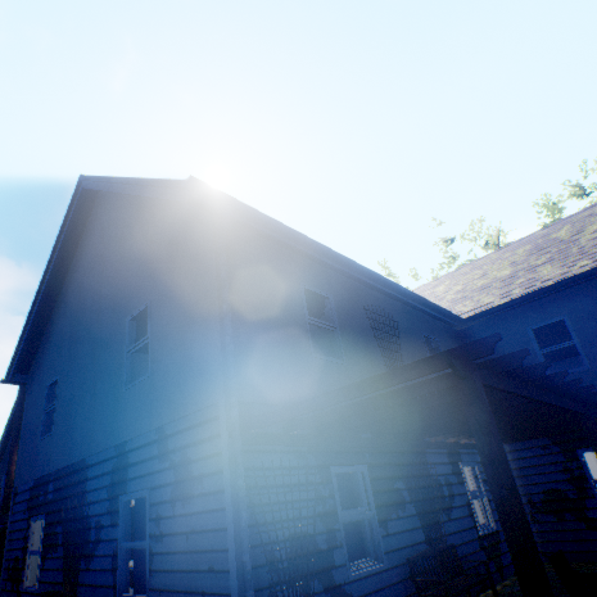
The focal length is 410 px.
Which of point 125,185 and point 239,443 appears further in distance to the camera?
point 125,185

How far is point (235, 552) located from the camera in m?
4.71

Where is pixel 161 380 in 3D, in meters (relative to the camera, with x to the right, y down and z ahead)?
(-2.40, 1.43, 6.90)

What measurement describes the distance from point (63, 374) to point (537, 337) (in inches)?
800

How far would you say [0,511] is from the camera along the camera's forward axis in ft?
73.4

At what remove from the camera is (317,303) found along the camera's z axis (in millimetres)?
10691

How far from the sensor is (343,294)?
9.32 meters

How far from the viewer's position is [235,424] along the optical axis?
213 inches

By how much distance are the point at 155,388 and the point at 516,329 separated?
10.8 metres

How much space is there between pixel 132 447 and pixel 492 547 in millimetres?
8462

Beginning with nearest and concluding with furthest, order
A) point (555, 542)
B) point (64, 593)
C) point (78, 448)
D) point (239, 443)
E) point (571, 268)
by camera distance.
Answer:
point (239, 443)
point (64, 593)
point (78, 448)
point (555, 542)
point (571, 268)

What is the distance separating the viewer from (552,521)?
10.9 metres

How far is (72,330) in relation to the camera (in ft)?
35.4

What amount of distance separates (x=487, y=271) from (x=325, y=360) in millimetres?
11769

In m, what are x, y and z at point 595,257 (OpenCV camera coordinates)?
(8.30, -1.11, 12.31)

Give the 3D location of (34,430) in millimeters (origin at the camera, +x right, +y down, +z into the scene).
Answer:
(-7651, 3821, 11129)

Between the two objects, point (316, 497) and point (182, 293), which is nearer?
point (316, 497)

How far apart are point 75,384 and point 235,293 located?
5869 mm

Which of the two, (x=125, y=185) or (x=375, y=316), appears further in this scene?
(x=375, y=316)

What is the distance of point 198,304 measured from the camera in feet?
21.9

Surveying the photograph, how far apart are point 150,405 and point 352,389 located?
407cm

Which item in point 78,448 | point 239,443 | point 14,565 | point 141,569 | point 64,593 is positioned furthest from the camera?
point 14,565

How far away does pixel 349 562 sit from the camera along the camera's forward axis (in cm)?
640
